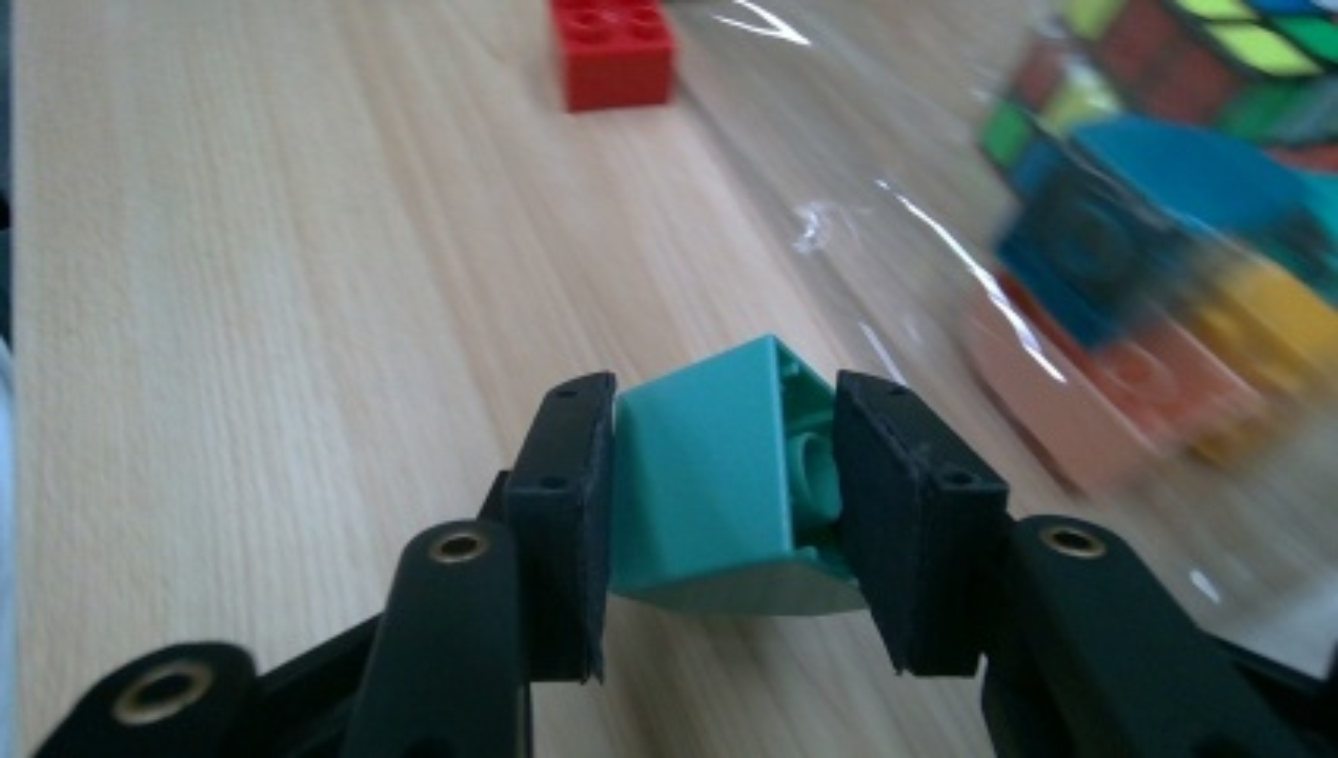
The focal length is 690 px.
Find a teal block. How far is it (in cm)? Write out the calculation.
Position in the image: (727, 494)
Edge pixels: (736, 348), (736, 611)
Size in pixels = 611 − 348 = 263 px
True size ≈ 3.6 cm
Depth = focal length × true size / size in pixels = 690 × 3.6 / 263 = 9.4 cm
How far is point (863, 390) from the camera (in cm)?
9.3
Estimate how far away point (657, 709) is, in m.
0.12
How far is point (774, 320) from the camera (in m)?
0.16
